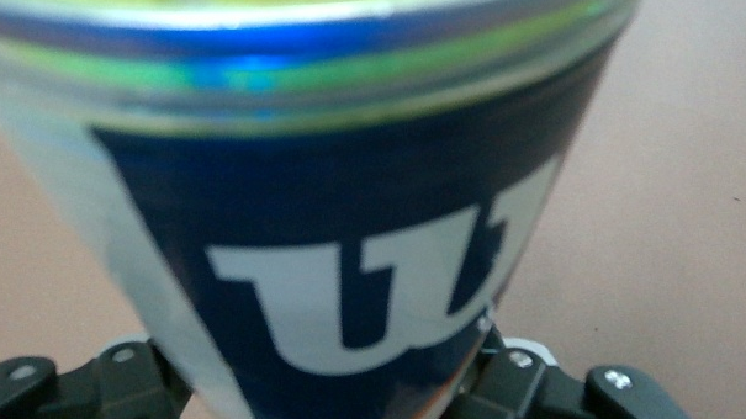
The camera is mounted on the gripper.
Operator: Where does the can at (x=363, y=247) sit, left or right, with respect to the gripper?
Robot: Going by the photo, right.
